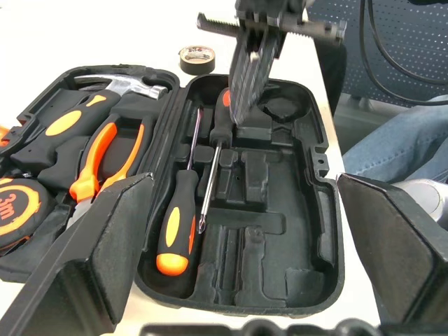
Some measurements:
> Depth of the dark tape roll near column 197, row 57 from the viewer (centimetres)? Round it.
Roughly 38 cm.
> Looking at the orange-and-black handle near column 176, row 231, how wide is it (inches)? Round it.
Roughly 1 in.
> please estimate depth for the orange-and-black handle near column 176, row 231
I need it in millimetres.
Roughly 194 mm.
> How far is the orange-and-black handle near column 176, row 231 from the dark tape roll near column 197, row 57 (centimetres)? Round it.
Roughly 27 cm.
